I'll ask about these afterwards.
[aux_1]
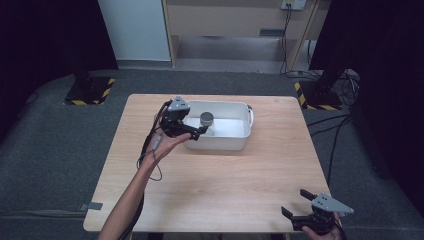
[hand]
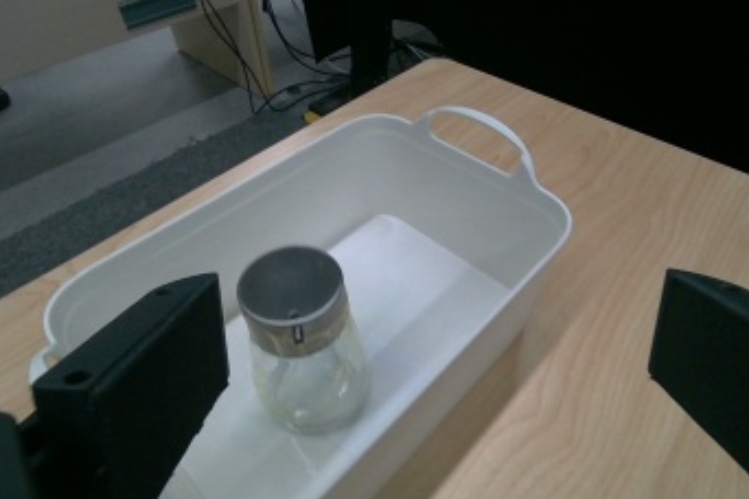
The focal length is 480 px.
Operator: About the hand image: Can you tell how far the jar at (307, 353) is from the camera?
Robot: 0.23 meters
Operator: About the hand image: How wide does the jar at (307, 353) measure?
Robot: 0.05 meters
